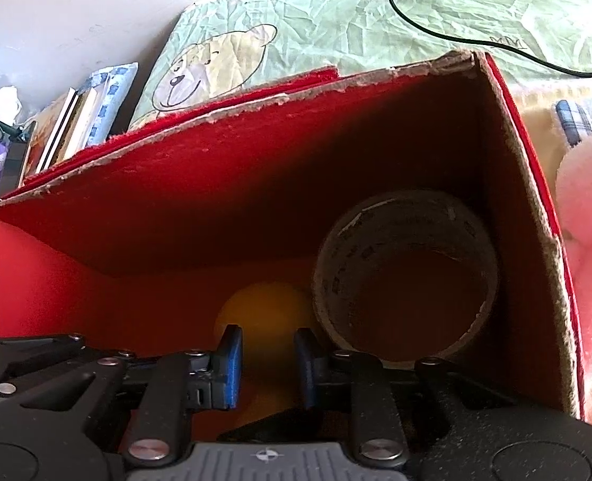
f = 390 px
Which of the spot at (64, 204) and the spot at (491, 66) is at the front, depth-wise?
The spot at (491, 66)

Roughly how far is the spot at (545, 123) from the spot at (64, 204) in the actual scene? Measure in centimetres. Roughly is fine.
Roughly 31 centimeters

I'd like the distance from the camera to the spot at (545, 123). Measure in centimetres. Roughly is fine.
Roughly 22 centimeters

Depth reading at the spot at (468, 91)? Measure in centimetres. Roughly is fine.
Roughly 12 centimeters

How far is it from the spot at (468, 91) over to the spot at (550, 383)? Measure in centimetres. Roughly is fine.
Roughly 9 centimeters

Find the depth of the spot at (479, 19). Measure in centimetres. Roughly is fine.
Roughly 29 centimeters

Which of these two is further from the camera: the spot at (309, 215), the spot at (550, 383)?
The spot at (309, 215)

